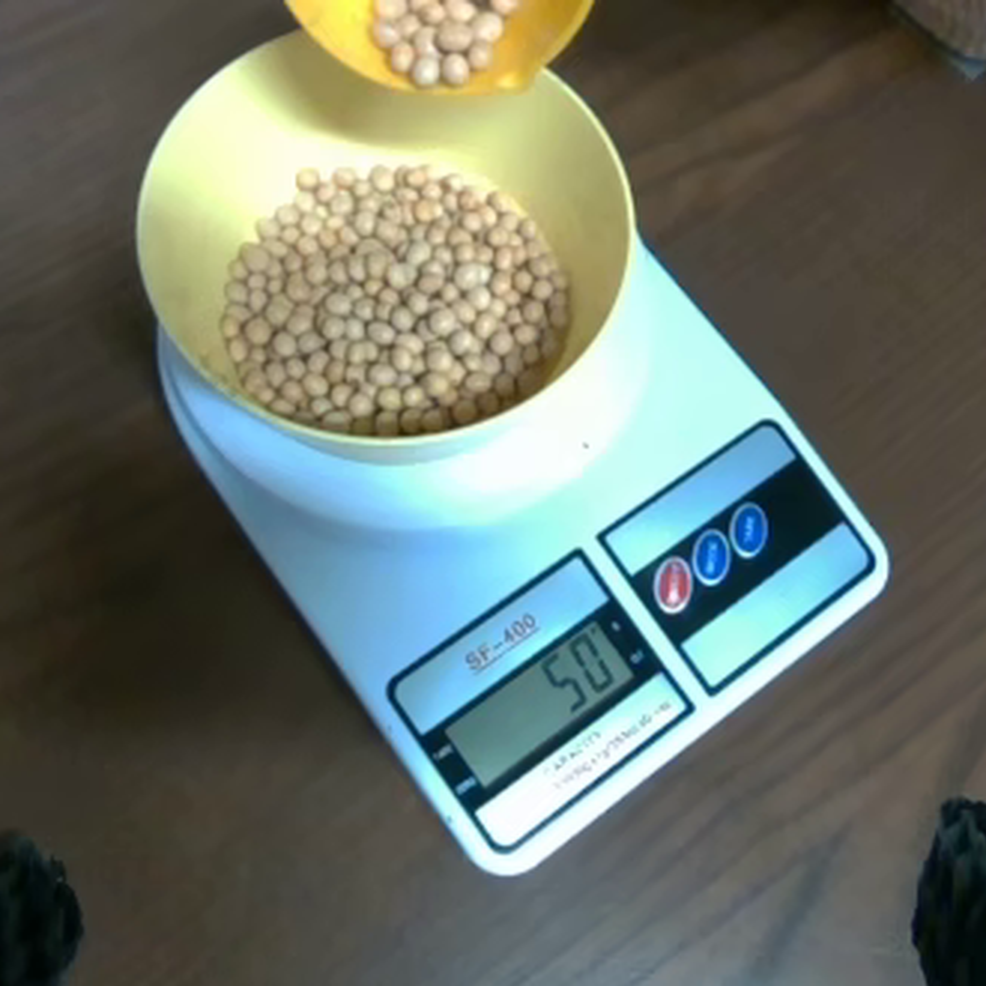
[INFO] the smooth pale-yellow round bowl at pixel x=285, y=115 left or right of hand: left
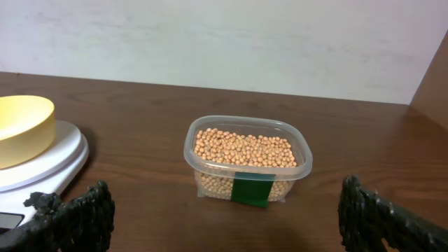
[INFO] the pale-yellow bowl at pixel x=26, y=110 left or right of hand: left
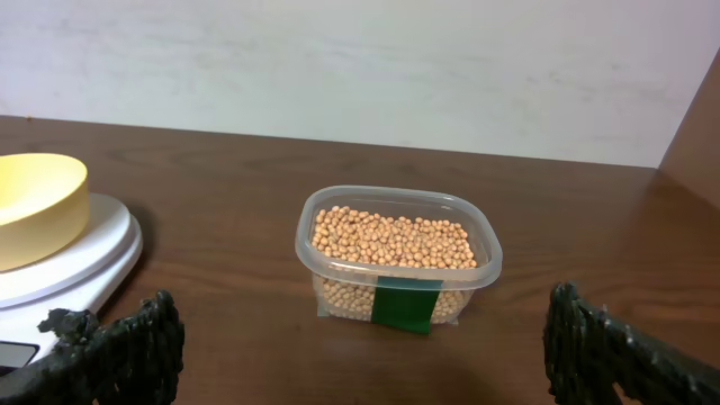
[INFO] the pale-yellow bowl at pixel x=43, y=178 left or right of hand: left
